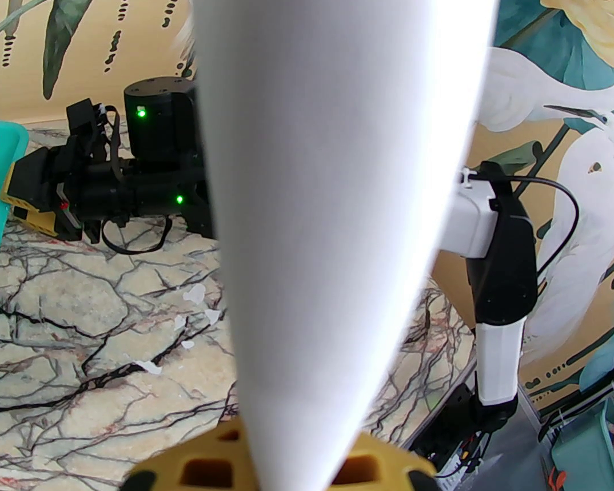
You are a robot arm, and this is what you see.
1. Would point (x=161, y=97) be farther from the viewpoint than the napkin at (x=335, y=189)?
Yep
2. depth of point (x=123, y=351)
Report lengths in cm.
Its depth is about 37.2 centimeters.
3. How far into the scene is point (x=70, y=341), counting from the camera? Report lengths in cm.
About 34.1 centimeters from the camera.
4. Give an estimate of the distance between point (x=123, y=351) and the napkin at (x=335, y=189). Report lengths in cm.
It comes to 40.9 centimeters.
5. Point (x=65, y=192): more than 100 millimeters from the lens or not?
Yep
